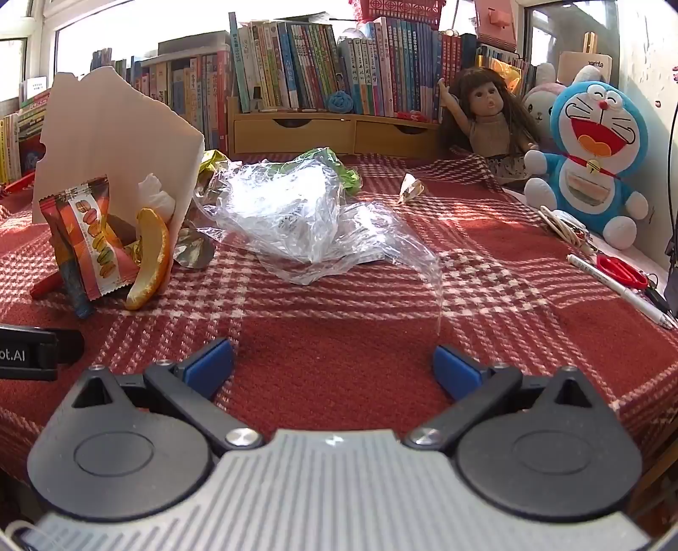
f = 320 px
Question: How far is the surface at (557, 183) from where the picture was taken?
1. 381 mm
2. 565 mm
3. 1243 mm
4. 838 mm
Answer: 1. 381 mm

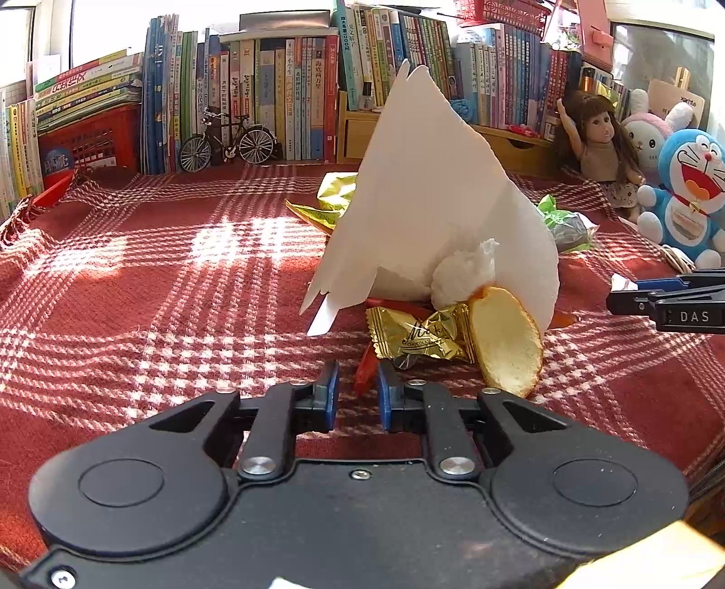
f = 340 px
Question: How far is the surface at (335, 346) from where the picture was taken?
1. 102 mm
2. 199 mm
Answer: 2. 199 mm

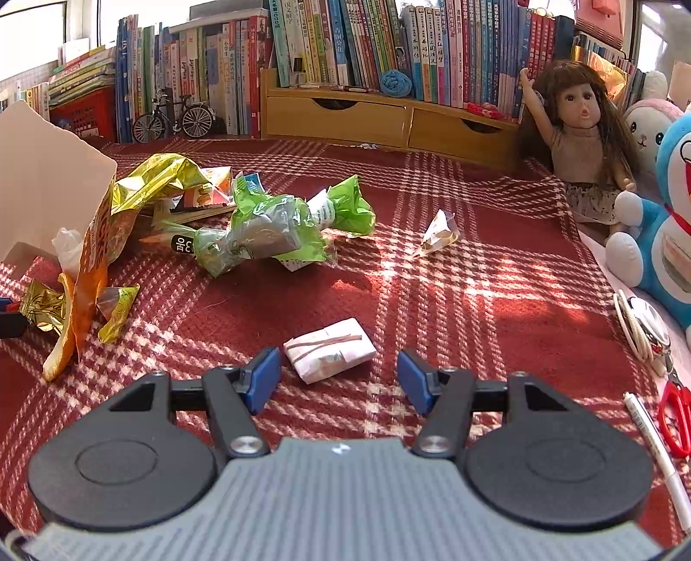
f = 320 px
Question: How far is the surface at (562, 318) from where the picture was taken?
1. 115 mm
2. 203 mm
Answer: 2. 203 mm

